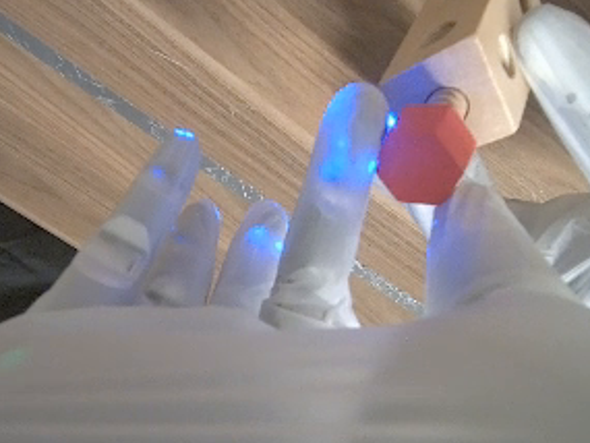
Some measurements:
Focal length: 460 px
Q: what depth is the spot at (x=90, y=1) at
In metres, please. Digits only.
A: 0.332
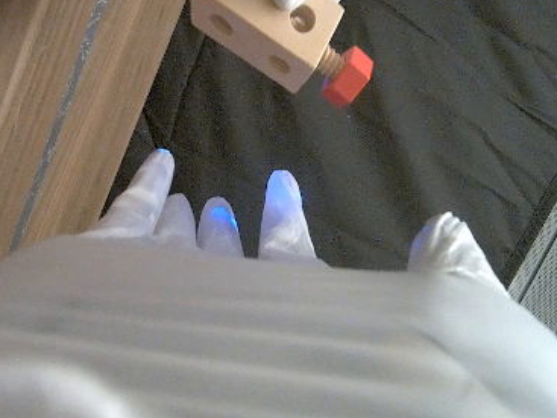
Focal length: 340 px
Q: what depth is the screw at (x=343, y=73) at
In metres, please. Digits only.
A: 0.154
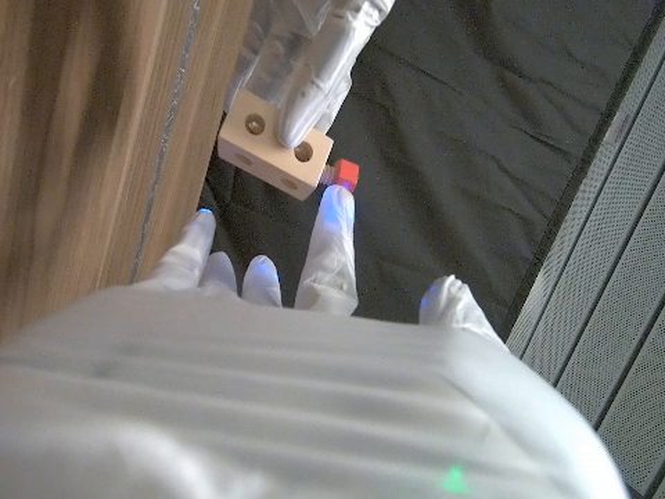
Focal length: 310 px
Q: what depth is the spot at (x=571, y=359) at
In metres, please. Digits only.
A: 1.436
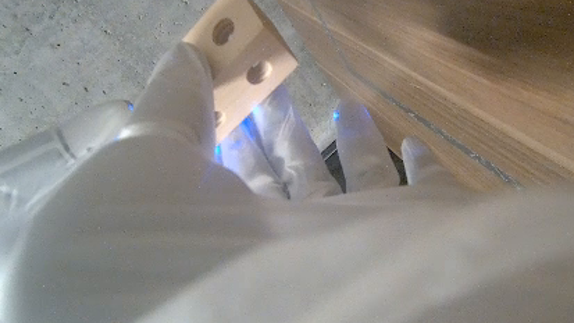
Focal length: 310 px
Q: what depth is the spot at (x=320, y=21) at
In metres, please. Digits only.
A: 0.466
